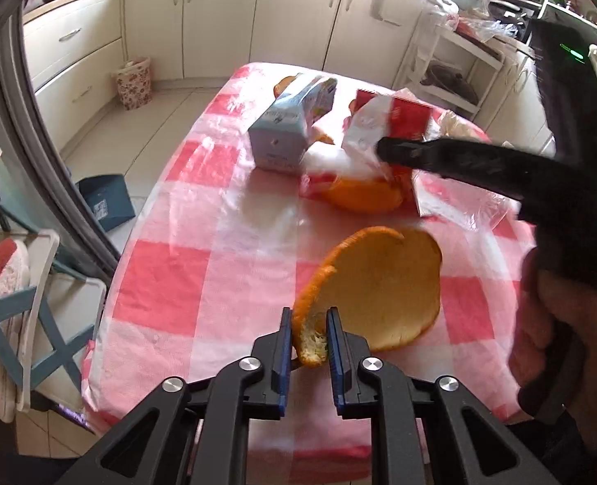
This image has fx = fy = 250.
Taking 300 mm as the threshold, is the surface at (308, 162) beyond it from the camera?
no
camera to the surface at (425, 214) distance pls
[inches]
8.2
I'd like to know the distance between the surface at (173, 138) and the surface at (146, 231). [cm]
92.3
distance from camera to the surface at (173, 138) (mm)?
871
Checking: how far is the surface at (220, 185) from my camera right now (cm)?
18.5
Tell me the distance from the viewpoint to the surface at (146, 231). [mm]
150
